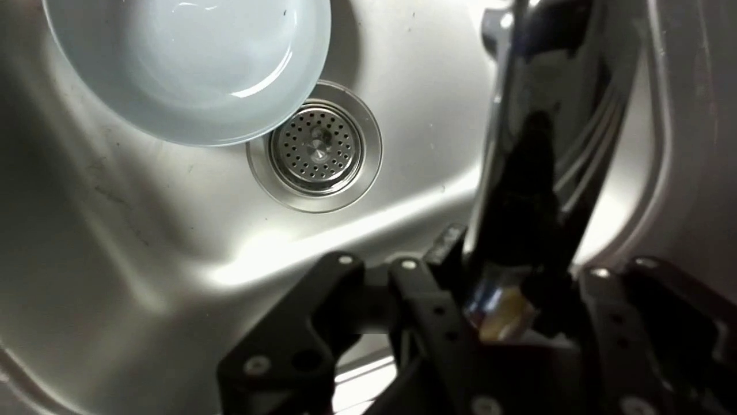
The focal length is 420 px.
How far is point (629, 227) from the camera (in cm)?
25.4
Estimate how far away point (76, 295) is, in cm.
32.9
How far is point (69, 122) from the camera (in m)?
0.355
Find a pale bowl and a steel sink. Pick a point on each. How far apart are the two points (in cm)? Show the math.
Pale bowl: at (195, 69), depth ≈ 35.0 cm
Steel sink: at (409, 74), depth ≈ 37.4 cm
Offset across the image ≈ 18.0 cm
Depth offset = 37.4 - 35.0 = 2.4 cm
Distance = √(offset across the image² + depth offset²) = √(18.0² + 2.4²) = 18.2 cm
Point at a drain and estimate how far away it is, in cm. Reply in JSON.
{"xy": [316, 144], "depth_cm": 38.6}
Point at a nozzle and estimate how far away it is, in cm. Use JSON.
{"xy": [561, 109], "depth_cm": 9.4}
